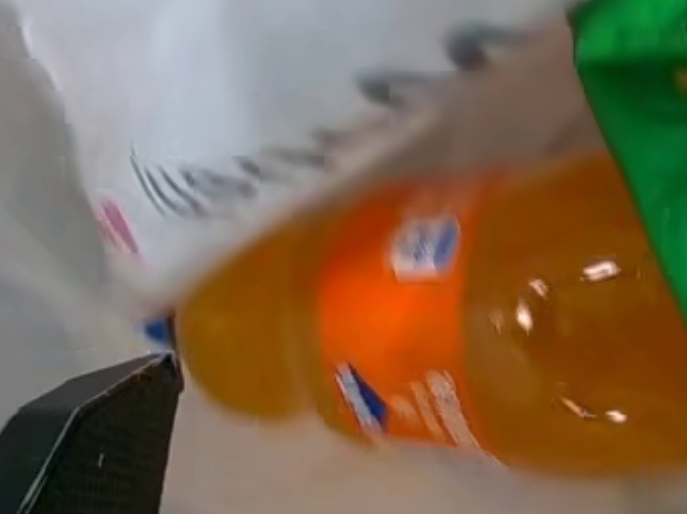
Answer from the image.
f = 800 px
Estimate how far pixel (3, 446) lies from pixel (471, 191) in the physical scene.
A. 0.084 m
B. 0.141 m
A. 0.084 m
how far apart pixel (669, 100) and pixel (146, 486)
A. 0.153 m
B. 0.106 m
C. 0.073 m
C. 0.073 m
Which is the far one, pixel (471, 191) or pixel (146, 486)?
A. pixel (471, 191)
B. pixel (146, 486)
A. pixel (471, 191)
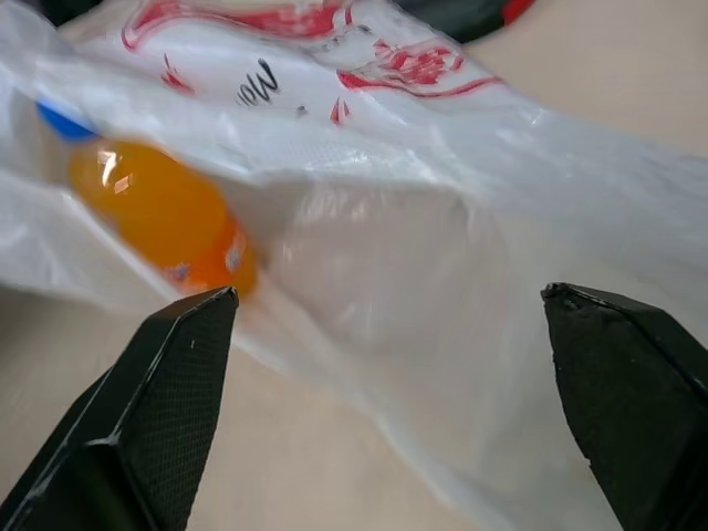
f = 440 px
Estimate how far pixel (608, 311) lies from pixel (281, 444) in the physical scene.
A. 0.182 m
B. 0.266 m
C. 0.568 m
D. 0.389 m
A. 0.182 m
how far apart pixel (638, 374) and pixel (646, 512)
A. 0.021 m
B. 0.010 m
A. 0.021 m
